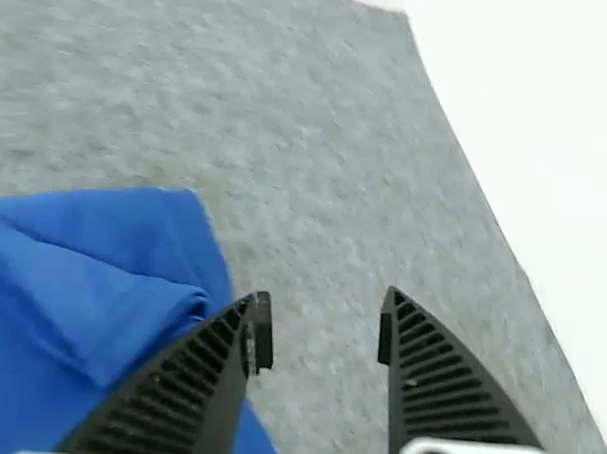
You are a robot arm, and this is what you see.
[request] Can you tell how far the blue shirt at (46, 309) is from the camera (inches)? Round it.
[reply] I'd say 8 inches.
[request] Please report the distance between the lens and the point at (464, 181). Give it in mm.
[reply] Somewhere near 457 millimeters.
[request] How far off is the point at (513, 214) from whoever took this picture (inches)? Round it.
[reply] It's roughly 20 inches from the lens.
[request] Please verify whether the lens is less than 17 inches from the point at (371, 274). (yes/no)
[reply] Yes
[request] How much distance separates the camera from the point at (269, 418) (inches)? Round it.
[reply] About 10 inches from the camera.
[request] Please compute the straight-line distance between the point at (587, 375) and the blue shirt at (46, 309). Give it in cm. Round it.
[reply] Approximately 48 centimeters.
